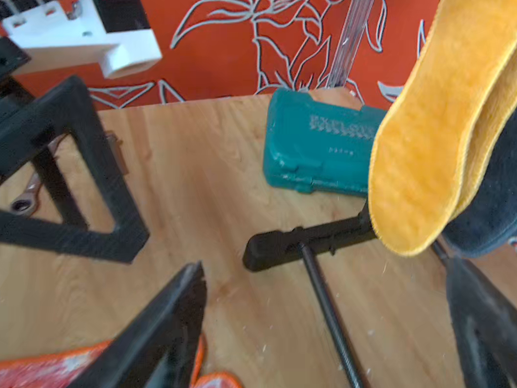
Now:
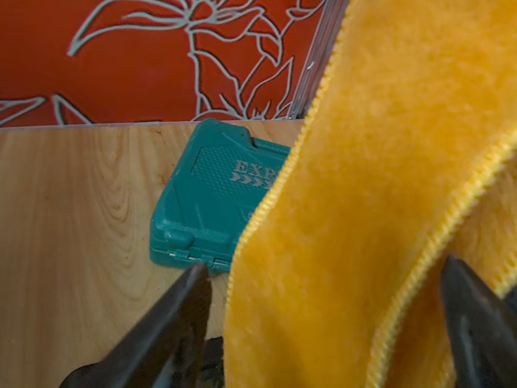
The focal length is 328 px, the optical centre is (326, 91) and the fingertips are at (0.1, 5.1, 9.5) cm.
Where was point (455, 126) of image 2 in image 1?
[490, 46]
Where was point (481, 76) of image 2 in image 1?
[499, 25]
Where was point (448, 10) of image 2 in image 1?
[486, 2]
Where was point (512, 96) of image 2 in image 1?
[511, 31]
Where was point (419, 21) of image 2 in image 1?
[473, 7]
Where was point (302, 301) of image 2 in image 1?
[422, 142]
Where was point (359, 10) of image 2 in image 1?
[446, 5]
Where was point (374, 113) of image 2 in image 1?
[455, 46]
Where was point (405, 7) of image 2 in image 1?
[467, 2]
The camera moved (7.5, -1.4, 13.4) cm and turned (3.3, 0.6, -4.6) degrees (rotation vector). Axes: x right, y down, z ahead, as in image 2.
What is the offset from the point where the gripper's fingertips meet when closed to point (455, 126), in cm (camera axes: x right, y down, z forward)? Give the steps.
Same point in image 1: (490, 46)
Lens distortion: small, but non-square pixels can throw off triangulation
Estimated depth ≈ 8.9 cm
Right of the camera = (x − centre x) × depth / focal length = (455 − 326) × 8.9 / 328 = 3.5 cm
Down from the camera = (y − centre y) × depth / focal length = (126 − 91) × 8.9 / 328 = 0.9 cm
From the fingertips = (right, down, depth) − fingertips = (3.5, 0.9, 8.9) − (0.1, 5.1, 9.5) = (3.4, -4.2, -0.6) cm
Between the fingers? no
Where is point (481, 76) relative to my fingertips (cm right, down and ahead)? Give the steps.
Same point in image 1: (499, 25)
Lens distortion: small, but non-square pixels can throw off triangulation
Estimated depth ≈ 8.5 cm
Right of the camera = (x − centre x) × depth / focal length = (481 − 326) × 8.5 / 328 = 4.0 cm
Down from the camera = (y − centre y) × depth / focal length = (76 − 91) × 8.5 / 328 = -0.4 cm
From the fingertips = (right, down, depth) − fingertips = (4.0, -0.4, 8.5) − (0.1, 5.1, 9.5) = (3.9, -5.5, -1.0) cm
Between the fingers? no
